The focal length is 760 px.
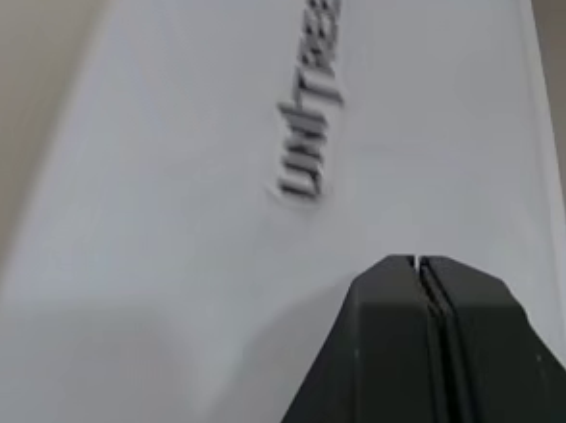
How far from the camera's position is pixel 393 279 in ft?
0.265

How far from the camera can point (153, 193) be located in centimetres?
11.2

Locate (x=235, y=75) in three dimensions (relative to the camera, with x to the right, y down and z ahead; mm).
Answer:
(-7, -22, 124)

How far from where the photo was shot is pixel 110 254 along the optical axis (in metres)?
0.107

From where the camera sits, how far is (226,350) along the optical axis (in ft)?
0.322

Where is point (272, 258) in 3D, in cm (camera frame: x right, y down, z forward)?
(-0.1, 0.6, 10.5)

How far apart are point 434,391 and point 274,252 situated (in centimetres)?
4.4

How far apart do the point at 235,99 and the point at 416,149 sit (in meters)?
0.029

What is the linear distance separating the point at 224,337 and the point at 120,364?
13 millimetres

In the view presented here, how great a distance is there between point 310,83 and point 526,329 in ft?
0.210

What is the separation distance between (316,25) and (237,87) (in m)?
0.019

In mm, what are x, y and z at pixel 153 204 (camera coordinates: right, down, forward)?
(-18, -1, 111)

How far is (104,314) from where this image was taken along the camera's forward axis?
0.102 meters

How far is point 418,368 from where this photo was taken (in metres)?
0.067

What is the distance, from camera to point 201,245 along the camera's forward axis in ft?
0.352

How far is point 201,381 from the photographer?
0.314 feet

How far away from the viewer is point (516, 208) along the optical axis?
11.0 cm
